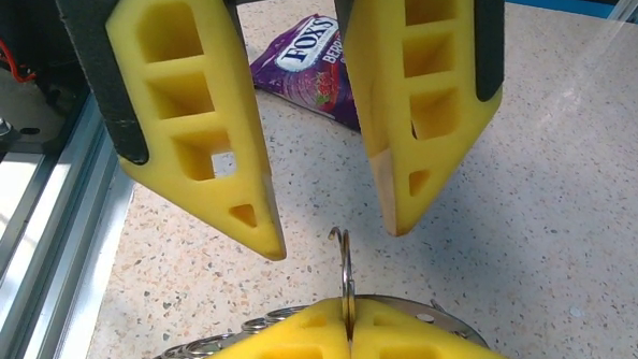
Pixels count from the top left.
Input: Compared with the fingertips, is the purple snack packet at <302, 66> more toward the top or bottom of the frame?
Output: Top.
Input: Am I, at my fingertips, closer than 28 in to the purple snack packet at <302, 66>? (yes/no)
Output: Yes.
